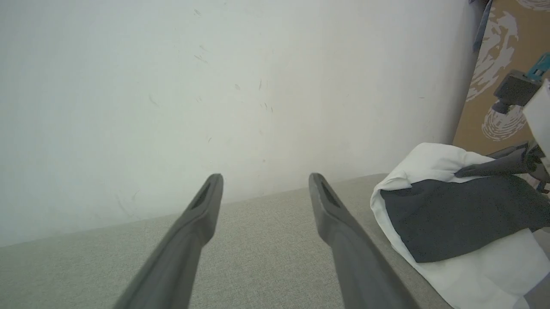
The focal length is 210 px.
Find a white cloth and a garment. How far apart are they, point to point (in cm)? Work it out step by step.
White cloth: pixel (484, 279), depth: about 23.5 cm
Garment: pixel (451, 217), depth: about 26.9 cm
Difference across the image: about 6.8 cm
Depth difference = 26.9 - 23.5 = 3.4 cm
Distance = sqrt(difference across the image^2 + depth difference^2) = sqrt(6.8^2 + 3.4^2) = 7.6 cm
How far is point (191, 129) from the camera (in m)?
0.528
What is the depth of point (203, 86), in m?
0.510
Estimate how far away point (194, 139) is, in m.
0.538
